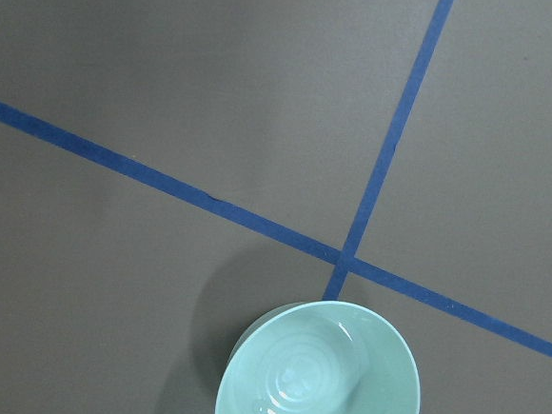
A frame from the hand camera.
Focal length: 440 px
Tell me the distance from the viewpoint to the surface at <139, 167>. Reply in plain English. Around 10.1 inches.
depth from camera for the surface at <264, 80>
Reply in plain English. That's 10.7 inches.
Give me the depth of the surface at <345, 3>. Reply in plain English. Its depth is about 11.1 inches.
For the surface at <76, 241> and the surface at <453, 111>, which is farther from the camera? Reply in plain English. It's the surface at <453, 111>.
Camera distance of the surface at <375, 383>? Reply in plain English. 10.9 inches from the camera.
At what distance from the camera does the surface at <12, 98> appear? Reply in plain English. Maybe 9.5 inches.
